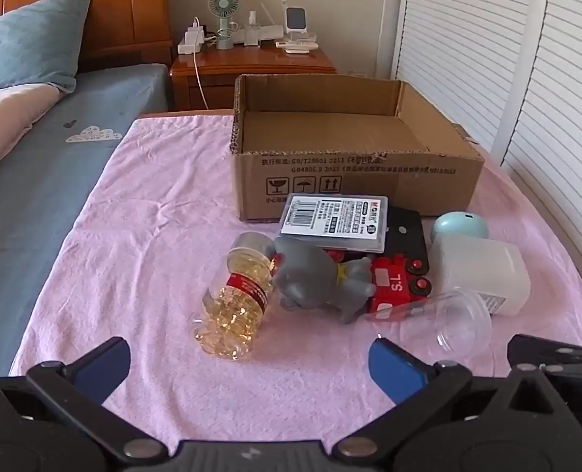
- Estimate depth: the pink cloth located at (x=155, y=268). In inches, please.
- 11.8 in
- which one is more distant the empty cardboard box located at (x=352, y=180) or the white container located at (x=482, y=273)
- the empty cardboard box
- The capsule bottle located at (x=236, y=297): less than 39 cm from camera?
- yes
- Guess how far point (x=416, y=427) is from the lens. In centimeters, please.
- 6.4 cm
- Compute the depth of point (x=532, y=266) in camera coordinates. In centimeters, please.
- 32.7 cm
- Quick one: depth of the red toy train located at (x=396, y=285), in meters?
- 0.264 m
